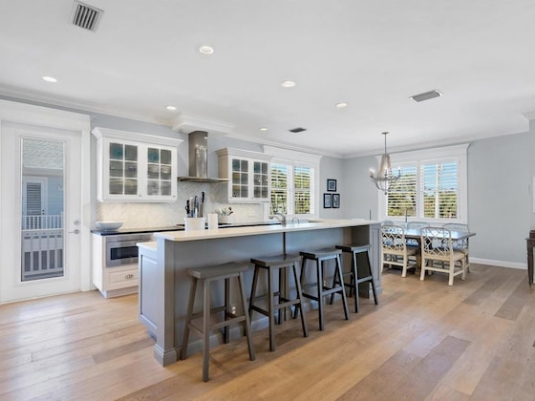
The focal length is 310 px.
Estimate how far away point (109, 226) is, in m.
4.28
